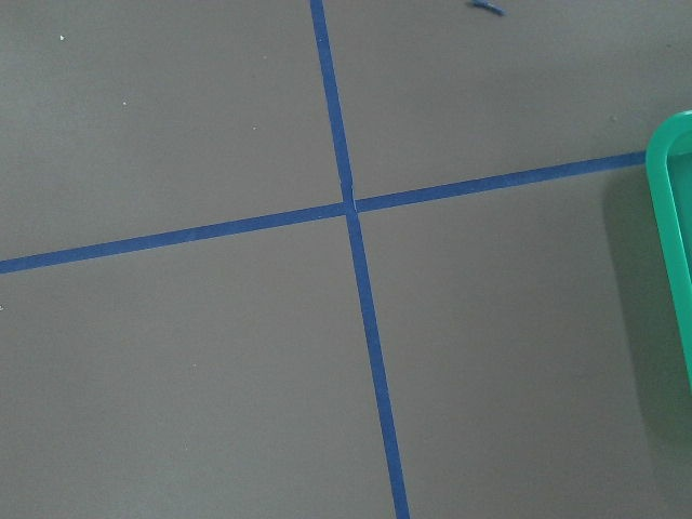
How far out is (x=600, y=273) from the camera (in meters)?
0.375

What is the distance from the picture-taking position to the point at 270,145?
390mm

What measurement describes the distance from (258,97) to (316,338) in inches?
7.56

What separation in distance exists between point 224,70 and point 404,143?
15.2cm

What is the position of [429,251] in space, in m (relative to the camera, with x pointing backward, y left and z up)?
(-0.381, -0.063, 0.008)

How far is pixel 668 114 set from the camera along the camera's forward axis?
0.378 metres

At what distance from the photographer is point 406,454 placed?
0.374 m

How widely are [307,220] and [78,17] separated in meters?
0.248

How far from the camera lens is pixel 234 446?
0.380 m

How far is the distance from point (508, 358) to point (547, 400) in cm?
4.2

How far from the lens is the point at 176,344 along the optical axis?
1.264ft

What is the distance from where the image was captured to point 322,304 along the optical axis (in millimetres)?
382

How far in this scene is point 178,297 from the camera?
1.269 ft

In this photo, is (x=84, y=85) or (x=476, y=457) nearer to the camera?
(x=476, y=457)

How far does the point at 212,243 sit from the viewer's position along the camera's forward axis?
388 mm

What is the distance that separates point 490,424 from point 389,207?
0.586ft

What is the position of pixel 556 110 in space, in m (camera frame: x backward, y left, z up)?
(-0.382, -0.159, 0.115)

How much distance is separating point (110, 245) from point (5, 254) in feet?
0.278

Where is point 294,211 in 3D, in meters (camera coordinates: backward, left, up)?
(-0.387, 0.040, 0.039)
